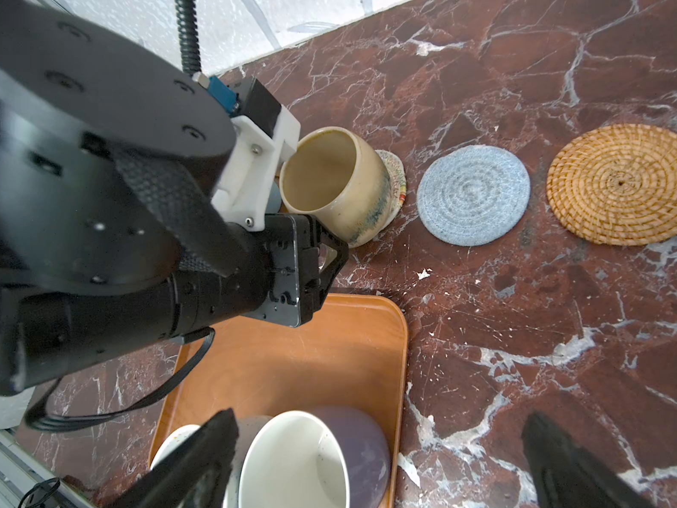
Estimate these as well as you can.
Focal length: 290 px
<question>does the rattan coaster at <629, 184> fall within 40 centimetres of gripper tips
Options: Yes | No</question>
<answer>Yes</answer>
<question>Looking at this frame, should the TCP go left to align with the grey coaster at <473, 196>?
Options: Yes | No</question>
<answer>No</answer>
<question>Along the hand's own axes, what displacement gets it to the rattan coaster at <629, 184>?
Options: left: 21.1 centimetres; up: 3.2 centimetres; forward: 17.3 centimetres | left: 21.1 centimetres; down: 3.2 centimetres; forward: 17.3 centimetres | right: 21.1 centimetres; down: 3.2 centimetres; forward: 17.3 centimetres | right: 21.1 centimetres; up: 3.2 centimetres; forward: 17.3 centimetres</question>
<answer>right: 21.1 centimetres; up: 3.2 centimetres; forward: 17.3 centimetres</answer>
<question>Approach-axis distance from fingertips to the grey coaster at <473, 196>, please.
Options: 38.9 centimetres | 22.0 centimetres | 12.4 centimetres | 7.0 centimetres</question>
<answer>22.0 centimetres</answer>
